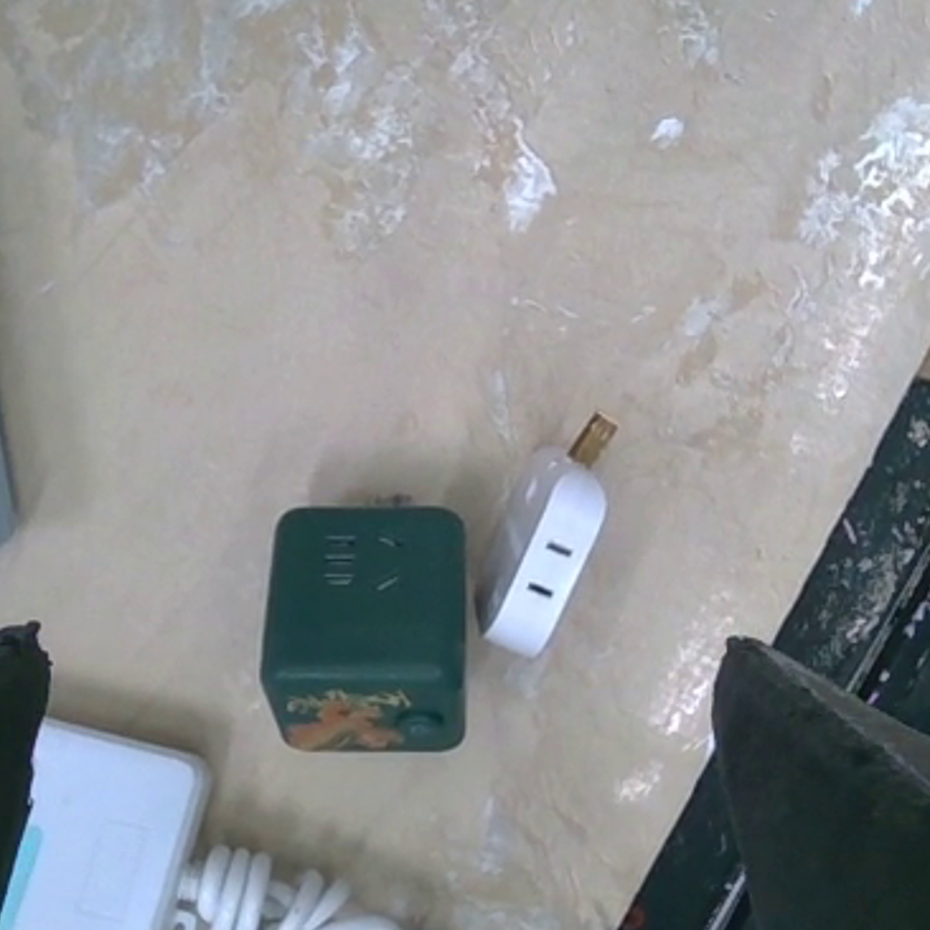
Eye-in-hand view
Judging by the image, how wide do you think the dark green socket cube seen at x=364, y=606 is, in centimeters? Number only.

5.6

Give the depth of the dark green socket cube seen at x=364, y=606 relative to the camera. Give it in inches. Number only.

12.0

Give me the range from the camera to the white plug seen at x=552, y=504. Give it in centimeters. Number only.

29.8

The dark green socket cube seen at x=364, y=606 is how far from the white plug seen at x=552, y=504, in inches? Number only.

2.3

